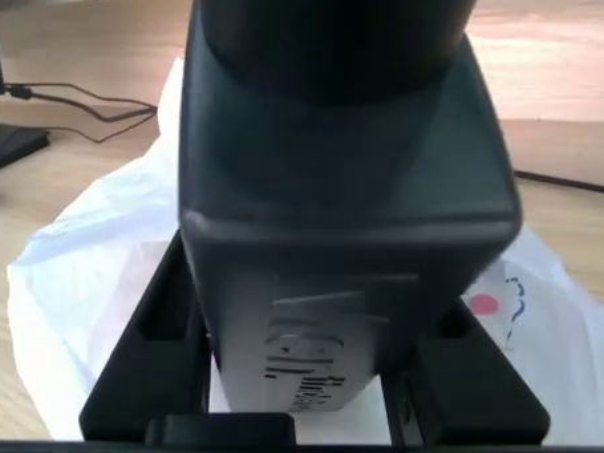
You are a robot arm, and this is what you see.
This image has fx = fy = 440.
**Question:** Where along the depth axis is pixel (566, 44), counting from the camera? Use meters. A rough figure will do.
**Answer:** Estimated at 0.41 m.

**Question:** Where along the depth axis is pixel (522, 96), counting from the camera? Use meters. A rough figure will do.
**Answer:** Estimated at 0.44 m.

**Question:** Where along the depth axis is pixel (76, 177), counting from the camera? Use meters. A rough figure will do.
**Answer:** Estimated at 0.45 m.

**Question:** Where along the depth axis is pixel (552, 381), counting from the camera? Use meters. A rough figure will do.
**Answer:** Estimated at 0.22 m.

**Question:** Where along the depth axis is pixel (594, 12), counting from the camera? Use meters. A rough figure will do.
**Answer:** Estimated at 0.39 m.

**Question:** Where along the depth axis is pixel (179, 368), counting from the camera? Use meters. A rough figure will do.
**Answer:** Estimated at 0.07 m.

